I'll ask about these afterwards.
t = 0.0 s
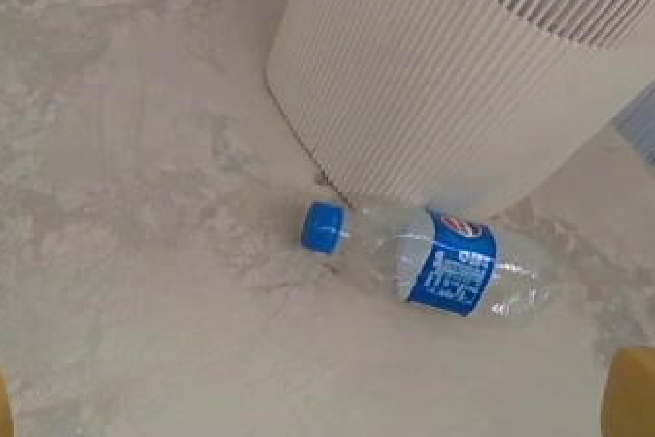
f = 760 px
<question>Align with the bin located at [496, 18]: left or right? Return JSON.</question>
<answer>{"value": "right"}</answer>
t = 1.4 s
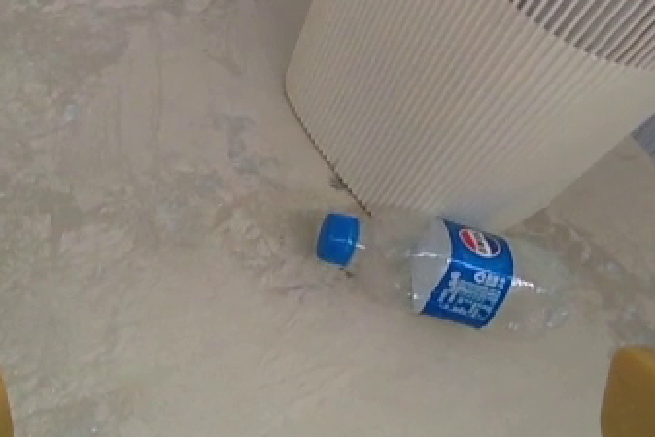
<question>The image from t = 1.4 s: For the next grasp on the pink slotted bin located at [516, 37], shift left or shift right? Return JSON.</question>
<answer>{"value": "right"}</answer>
